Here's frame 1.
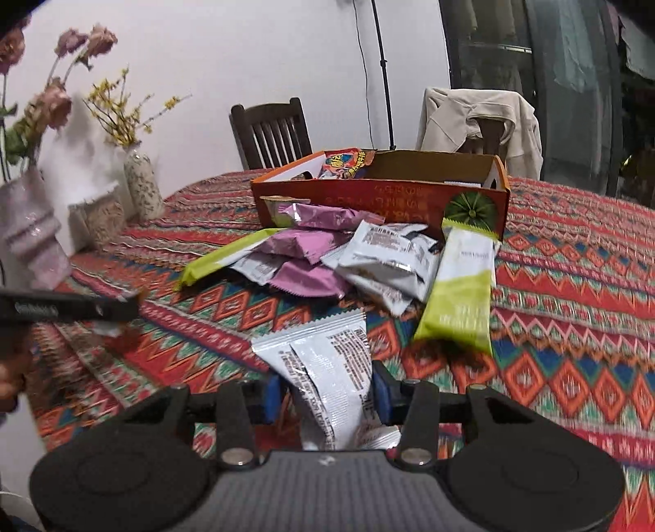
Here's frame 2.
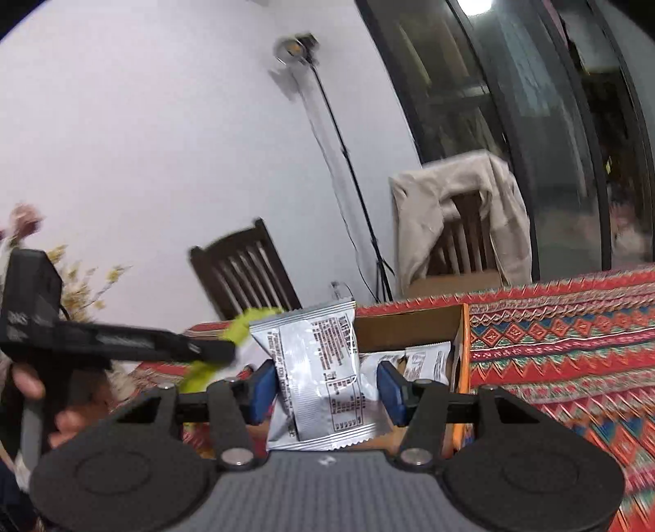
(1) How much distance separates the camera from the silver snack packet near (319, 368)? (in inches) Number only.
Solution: 5.2
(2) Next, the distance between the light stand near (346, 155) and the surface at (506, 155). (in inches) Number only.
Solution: 38.2
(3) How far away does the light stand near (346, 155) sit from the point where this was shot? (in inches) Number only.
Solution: 62.6
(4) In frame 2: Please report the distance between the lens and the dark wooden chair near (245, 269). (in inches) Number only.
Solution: 43.6
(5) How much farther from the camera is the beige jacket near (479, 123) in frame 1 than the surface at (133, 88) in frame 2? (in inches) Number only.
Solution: 10.2
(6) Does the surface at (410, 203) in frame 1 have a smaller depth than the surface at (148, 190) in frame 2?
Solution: Yes.
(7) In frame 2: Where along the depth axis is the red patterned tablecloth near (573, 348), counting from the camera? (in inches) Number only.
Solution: 11.1
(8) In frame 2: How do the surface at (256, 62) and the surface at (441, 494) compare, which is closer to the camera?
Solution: surface at (441, 494)
